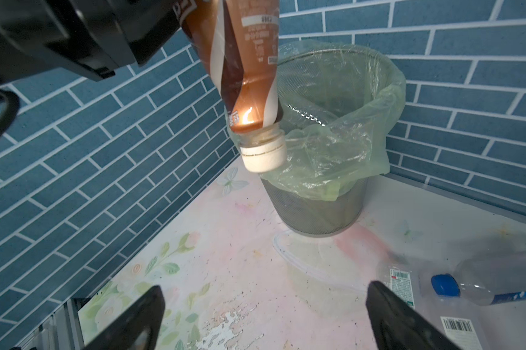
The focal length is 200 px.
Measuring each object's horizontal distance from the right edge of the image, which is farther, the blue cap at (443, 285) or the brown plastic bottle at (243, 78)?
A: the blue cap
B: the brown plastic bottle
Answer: B
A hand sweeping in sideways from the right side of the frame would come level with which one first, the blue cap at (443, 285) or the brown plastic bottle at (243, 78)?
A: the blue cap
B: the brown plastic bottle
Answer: A
